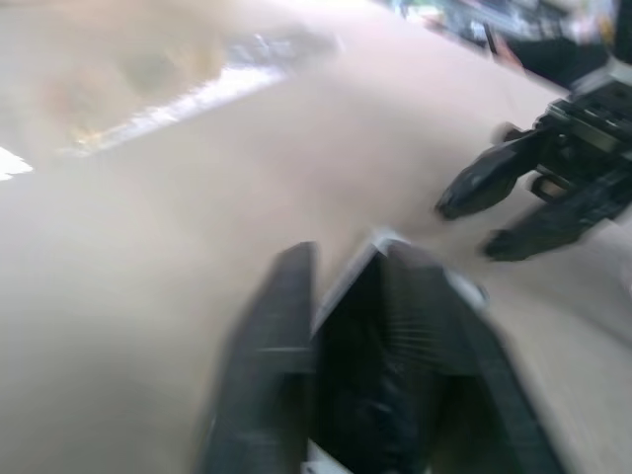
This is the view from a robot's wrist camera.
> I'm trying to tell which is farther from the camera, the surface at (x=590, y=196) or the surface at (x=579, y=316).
the surface at (x=579, y=316)
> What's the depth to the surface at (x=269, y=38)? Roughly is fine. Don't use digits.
thirty-three centimetres
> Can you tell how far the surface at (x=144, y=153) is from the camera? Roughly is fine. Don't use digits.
eighteen centimetres
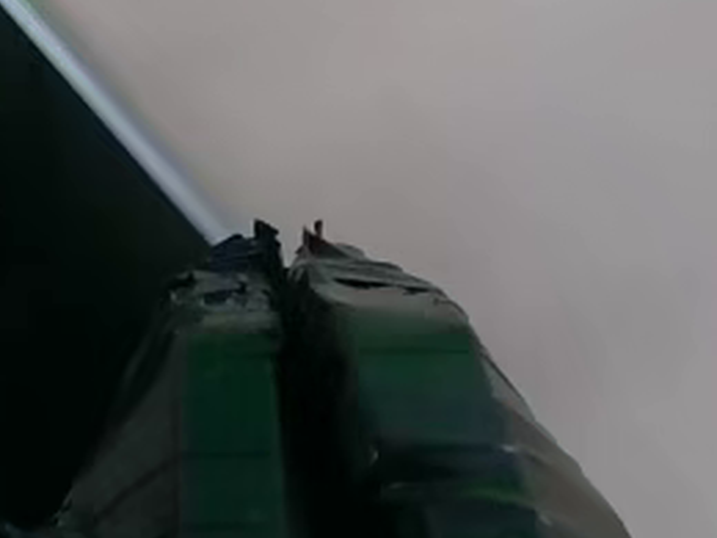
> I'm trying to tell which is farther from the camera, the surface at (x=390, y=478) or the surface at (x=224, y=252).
the surface at (x=224, y=252)
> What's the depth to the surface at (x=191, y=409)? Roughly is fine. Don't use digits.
seven centimetres
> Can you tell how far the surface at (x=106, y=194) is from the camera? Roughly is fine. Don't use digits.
sixteen centimetres
